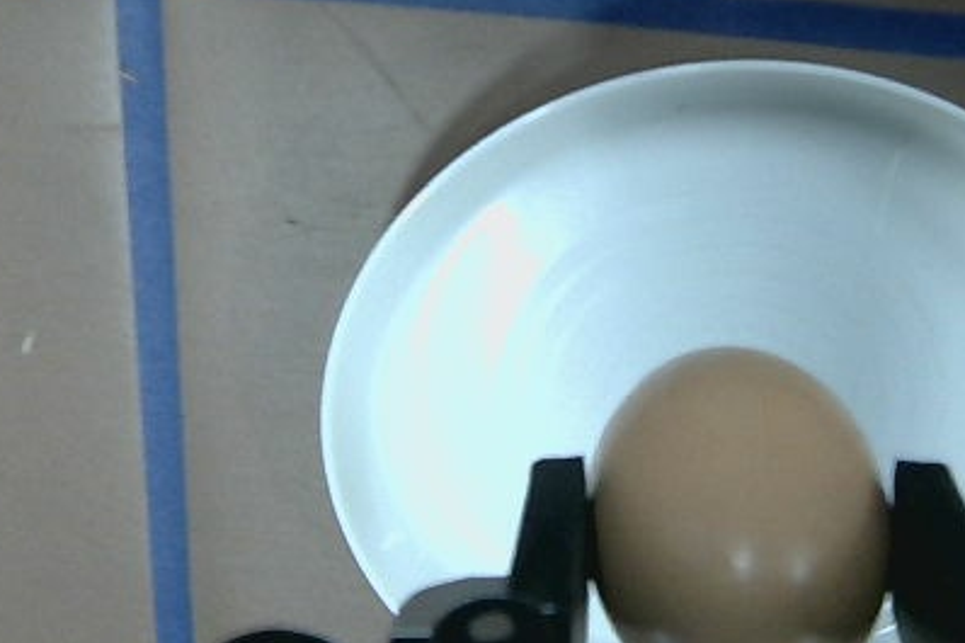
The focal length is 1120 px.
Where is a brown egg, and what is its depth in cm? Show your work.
Position in the image: (738, 491)
Endpoints: (597, 530), (888, 530)
Size in pixels = 888 - 597 = 291 px
True size ≈ 3.7 cm
Depth = focal length · true size / size in pixels = 1120 · 3.7 / 291 = 14.2 cm
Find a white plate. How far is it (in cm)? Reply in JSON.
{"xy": [825, 217], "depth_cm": 24.2}
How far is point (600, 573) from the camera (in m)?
0.15
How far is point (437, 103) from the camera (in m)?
0.24
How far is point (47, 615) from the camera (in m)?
0.29
